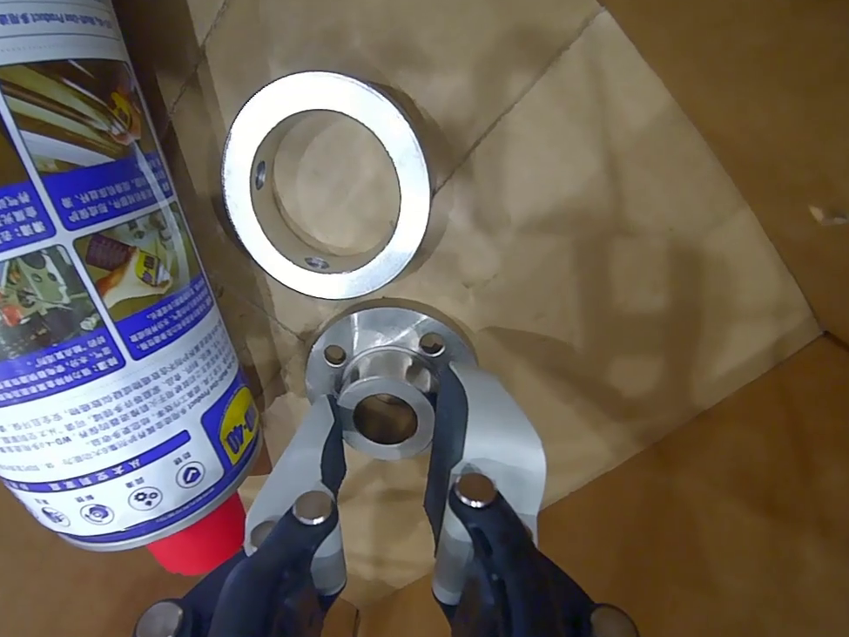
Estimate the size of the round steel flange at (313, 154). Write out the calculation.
Real size: about 5.5 cm
Endpoints: (282, 78), (371, 291)
Size in the image = sqrt((371 - 282)^2 + (291 - 78)^2) = 231 px
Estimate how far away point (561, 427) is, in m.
0.149
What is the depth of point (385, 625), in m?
0.202
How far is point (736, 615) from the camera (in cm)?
10.6
